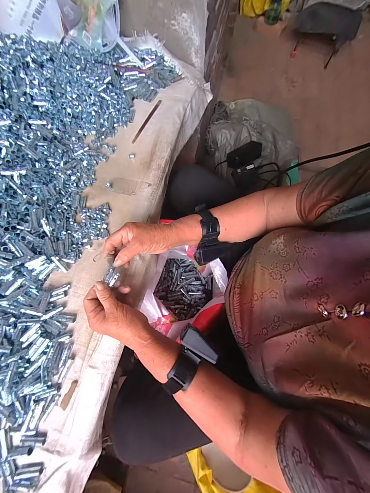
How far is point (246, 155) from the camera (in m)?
0.740
